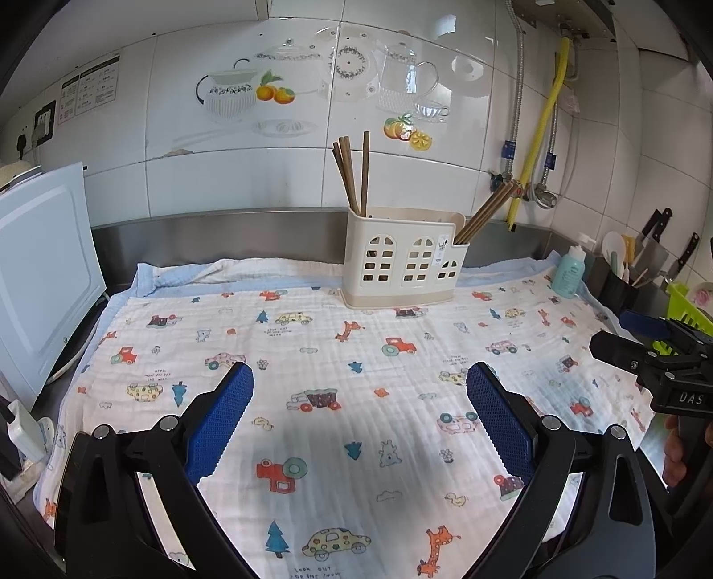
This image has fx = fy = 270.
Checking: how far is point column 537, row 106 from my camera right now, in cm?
about 45.4 cm
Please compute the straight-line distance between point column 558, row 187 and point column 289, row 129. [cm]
about 71.1 cm
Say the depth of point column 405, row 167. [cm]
about 47.9 cm
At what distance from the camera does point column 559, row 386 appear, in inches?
about 11.5 in
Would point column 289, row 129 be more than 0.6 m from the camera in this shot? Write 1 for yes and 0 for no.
0
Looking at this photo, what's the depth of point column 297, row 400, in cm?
about 26.0 cm
